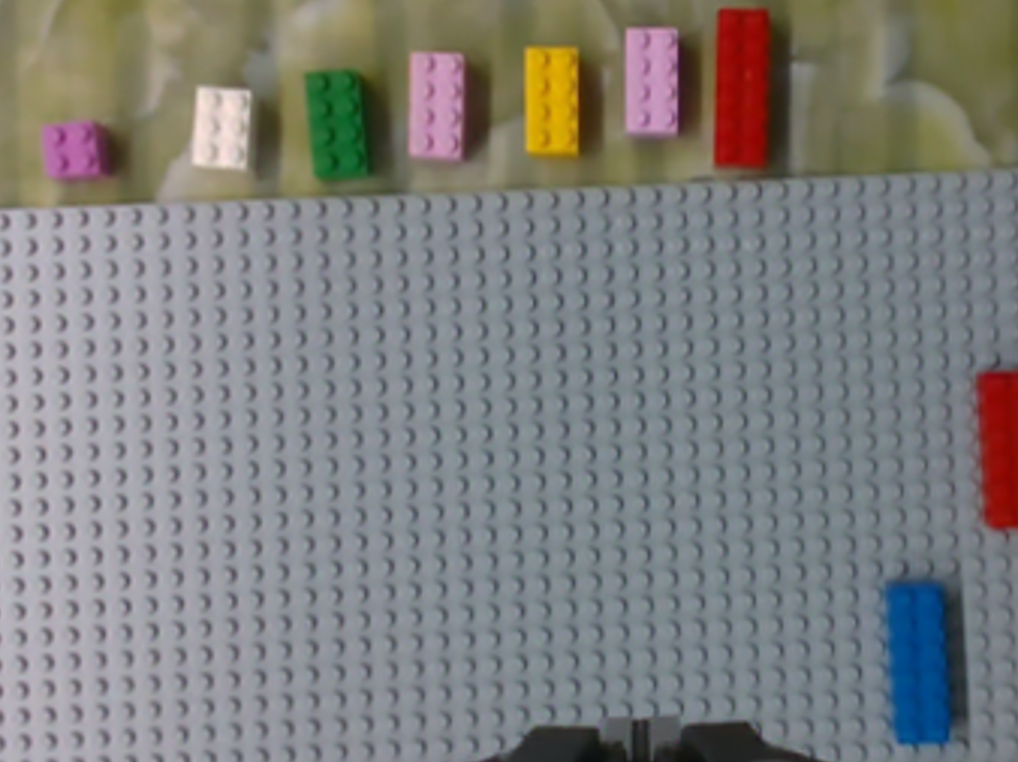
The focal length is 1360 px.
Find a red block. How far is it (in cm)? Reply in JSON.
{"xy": [1010, 393], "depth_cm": 40.9}
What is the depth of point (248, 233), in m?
0.416
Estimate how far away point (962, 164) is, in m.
0.424
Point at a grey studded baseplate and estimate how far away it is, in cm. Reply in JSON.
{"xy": [423, 474], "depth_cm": 41.5}
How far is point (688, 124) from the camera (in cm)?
42.2
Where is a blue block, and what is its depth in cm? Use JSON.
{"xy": [917, 609], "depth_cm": 40.8}
